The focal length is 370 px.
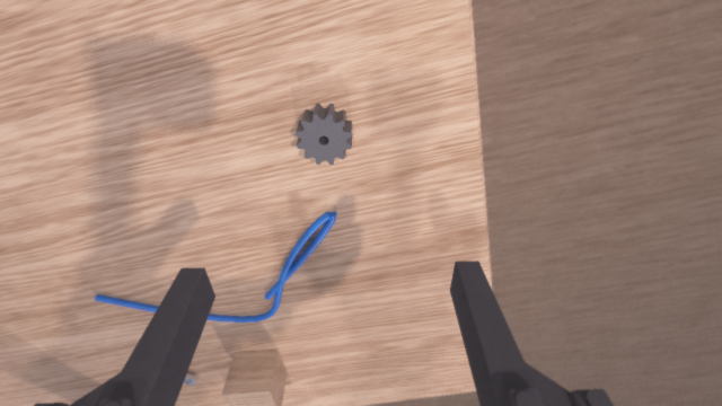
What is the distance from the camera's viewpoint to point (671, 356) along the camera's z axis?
187.9 centimetres

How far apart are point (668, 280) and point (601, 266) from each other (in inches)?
12.46

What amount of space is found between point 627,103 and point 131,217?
129.8 centimetres

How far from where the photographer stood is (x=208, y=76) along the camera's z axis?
202 mm

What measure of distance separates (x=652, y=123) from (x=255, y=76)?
1.338 metres

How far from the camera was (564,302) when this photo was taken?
1629mm

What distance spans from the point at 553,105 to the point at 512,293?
840 mm

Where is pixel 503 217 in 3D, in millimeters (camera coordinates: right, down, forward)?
(515, 51, 1348)

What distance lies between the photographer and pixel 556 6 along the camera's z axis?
3.105 feet

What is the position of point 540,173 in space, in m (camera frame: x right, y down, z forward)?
(0.597, -0.099, 1.238)

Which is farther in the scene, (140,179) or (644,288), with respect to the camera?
(644,288)

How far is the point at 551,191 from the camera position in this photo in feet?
4.204

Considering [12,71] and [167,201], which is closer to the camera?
[12,71]

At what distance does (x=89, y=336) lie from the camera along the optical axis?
0.340 metres

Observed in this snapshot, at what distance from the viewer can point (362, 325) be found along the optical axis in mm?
331

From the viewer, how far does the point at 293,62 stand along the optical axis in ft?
0.648

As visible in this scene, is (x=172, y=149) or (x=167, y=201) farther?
(x=167, y=201)
